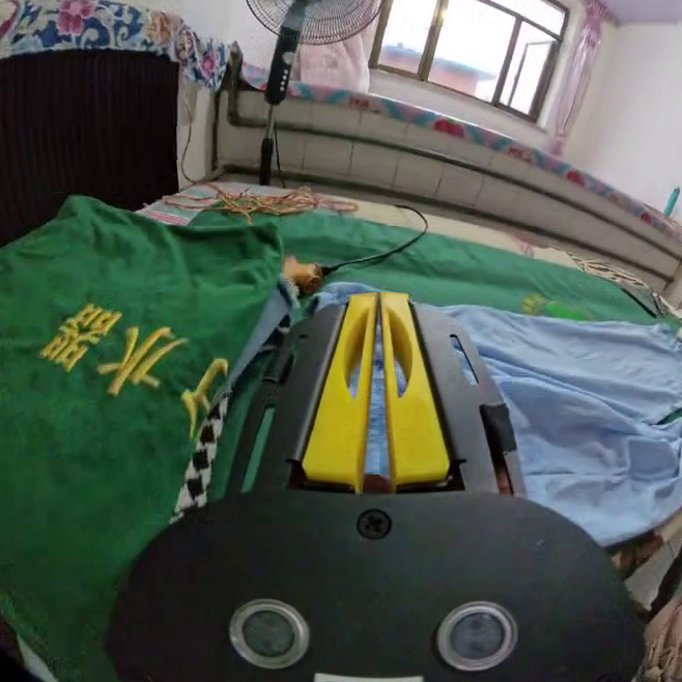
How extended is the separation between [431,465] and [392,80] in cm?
373.8

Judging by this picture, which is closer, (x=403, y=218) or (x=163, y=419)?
(x=163, y=419)

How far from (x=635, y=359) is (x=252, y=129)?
5.879 feet

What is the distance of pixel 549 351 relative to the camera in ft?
1.542

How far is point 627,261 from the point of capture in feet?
4.874

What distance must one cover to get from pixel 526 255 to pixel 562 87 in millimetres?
3527

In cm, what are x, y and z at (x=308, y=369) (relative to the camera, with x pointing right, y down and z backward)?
(-1.0, 0.9, -9.0)

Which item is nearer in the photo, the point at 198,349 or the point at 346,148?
the point at 198,349

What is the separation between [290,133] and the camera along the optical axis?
119.0cm

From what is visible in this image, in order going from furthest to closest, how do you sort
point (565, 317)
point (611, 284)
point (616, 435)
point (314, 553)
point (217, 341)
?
point (611, 284) > point (565, 317) > point (616, 435) > point (217, 341) > point (314, 553)

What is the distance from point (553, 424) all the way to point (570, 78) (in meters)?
4.242

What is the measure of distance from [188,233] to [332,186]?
48.00 inches

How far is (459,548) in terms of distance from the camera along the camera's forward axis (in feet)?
0.147

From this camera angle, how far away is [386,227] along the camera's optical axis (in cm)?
75.4

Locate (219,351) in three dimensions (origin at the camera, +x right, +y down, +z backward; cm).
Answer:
(-9.3, 1.0, -21.6)

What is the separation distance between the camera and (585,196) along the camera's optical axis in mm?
1213

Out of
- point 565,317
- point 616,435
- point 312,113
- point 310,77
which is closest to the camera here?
point 616,435

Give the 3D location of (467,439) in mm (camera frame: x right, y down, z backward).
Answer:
(31, 26, -68)

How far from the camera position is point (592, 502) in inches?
9.85

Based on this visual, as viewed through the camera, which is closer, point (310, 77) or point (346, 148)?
point (346, 148)

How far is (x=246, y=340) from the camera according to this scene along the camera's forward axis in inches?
9.78

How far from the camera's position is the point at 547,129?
94.71 inches

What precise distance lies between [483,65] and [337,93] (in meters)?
2.928
